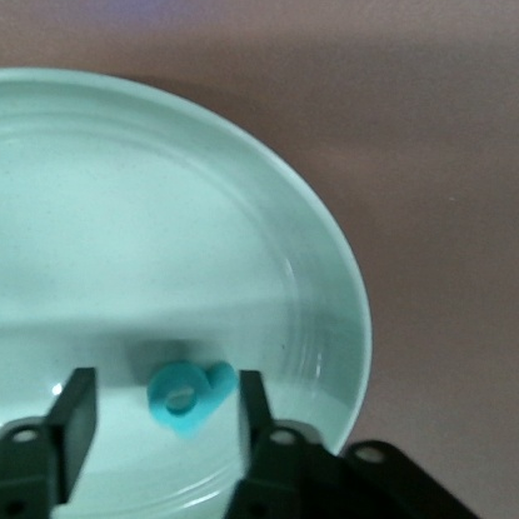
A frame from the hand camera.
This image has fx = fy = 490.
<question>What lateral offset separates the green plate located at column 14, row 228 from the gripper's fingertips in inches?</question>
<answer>left: 1.9 inches</answer>
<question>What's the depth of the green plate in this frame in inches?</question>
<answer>6.0 inches</answer>
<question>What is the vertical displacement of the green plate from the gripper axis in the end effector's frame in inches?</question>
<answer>up: 2.3 inches</answer>
